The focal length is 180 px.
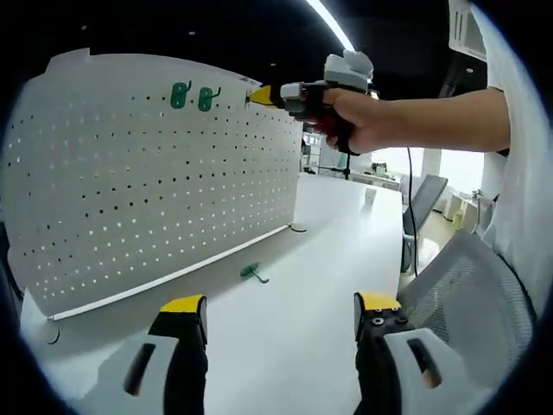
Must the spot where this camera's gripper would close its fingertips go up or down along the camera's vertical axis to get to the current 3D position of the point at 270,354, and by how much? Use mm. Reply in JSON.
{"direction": "down", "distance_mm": 129}

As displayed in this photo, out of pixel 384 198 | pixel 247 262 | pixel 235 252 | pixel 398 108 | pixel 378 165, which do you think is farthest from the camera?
pixel 378 165

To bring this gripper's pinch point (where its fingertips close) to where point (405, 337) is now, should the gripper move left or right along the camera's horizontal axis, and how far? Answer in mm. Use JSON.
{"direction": "right", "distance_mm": 56}

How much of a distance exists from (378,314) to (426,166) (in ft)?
20.476

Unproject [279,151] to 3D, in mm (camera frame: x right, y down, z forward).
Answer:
(1, -151, 448)

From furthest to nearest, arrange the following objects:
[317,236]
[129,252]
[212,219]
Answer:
[317,236] > [212,219] > [129,252]

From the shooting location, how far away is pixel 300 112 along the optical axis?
0.242m

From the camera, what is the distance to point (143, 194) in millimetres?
217

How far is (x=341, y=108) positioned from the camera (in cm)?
19.6

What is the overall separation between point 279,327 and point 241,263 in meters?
0.176

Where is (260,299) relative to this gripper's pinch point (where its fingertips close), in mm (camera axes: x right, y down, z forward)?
(-28, 95, 152)

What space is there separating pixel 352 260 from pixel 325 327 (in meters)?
0.218

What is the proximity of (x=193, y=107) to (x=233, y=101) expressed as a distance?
88 millimetres

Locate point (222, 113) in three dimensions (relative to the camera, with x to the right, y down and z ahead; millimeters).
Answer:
(-103, -178, 288)

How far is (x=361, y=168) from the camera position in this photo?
377.8 cm

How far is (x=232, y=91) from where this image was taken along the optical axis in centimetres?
28.4

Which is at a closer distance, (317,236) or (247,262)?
(247,262)

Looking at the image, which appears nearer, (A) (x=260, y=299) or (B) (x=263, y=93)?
(B) (x=263, y=93)

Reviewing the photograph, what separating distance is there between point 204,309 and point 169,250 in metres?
0.233

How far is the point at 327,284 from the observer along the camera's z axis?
1.061ft

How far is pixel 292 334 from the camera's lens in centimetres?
21.3

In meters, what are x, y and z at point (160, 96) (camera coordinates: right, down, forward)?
(-0.176, -0.170, 0.188)

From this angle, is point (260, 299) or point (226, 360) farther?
point (260, 299)

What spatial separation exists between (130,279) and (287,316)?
26.7 centimetres

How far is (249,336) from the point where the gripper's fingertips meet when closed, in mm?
147

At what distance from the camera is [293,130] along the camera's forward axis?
0.470 metres

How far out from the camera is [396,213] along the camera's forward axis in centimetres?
83.0
